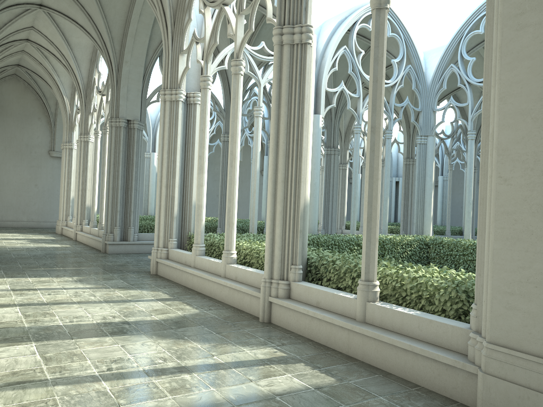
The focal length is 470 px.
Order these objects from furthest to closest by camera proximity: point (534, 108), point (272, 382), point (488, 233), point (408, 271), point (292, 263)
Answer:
1. point (292, 263)
2. point (408, 271)
3. point (272, 382)
4. point (488, 233)
5. point (534, 108)

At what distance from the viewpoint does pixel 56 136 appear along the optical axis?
977 inches

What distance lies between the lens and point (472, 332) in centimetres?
397

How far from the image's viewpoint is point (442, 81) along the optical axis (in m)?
14.6

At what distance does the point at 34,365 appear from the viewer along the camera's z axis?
4.38m

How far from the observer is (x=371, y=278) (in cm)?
516

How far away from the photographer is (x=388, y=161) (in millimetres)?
14136

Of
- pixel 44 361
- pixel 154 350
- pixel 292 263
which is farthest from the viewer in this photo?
pixel 292 263

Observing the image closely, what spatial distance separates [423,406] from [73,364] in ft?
10.4

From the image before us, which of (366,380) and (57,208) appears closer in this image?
(366,380)

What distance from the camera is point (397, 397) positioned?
399cm

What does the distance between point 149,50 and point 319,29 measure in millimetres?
5179

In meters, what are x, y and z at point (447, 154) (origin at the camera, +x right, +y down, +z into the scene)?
(8.60, -2.40, 23.00)

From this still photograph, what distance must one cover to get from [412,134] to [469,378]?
18649mm

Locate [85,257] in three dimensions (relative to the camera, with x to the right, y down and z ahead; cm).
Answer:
(-503, 147, 1272)

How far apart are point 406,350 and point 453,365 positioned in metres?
0.54

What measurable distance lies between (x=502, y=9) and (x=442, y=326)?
2727 millimetres

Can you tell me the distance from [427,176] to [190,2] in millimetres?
8924

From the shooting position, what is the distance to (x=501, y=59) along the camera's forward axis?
369 centimetres

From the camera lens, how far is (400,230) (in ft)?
72.9

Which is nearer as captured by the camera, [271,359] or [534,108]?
[534,108]

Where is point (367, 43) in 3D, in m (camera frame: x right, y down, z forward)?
(3.18, -5.29, 15.55)

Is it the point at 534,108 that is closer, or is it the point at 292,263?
the point at 534,108
